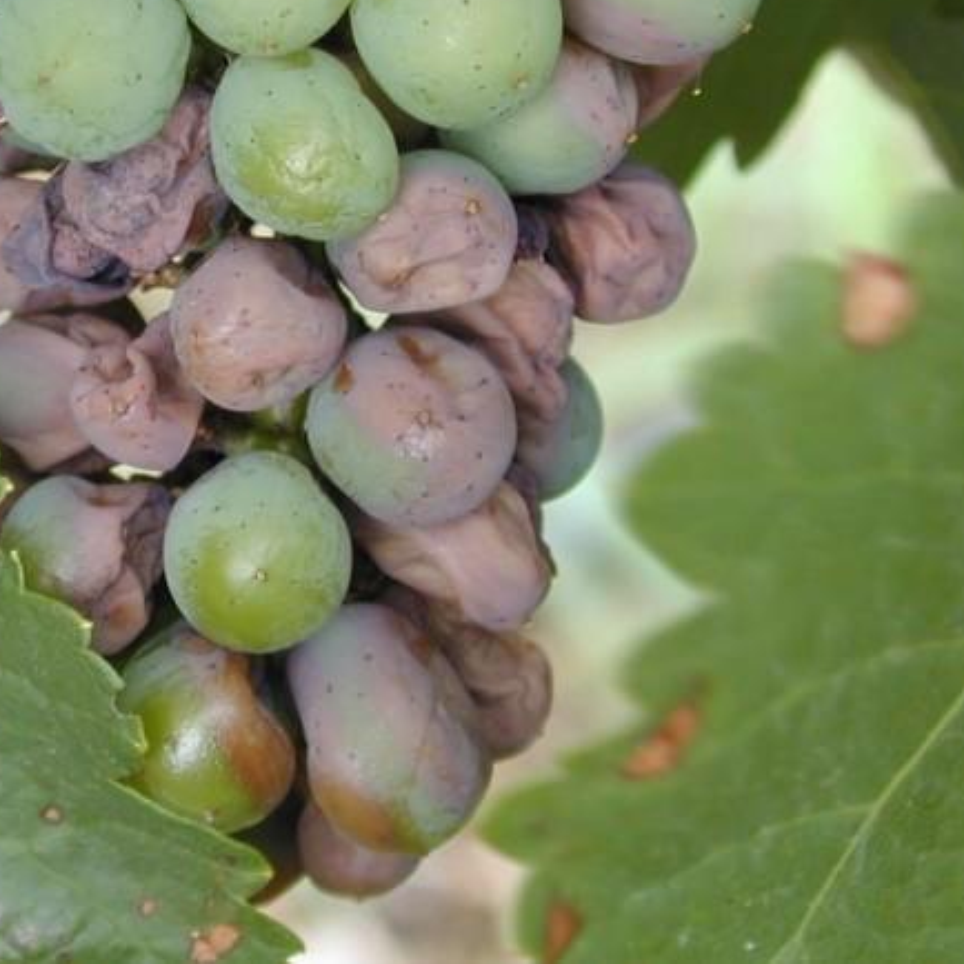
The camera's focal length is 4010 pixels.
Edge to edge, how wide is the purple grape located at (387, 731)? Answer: Just about 1.3 cm.
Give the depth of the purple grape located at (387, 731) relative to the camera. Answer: It's 28.6 cm away.
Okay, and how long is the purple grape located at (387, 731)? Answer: That's around 1.8 cm.
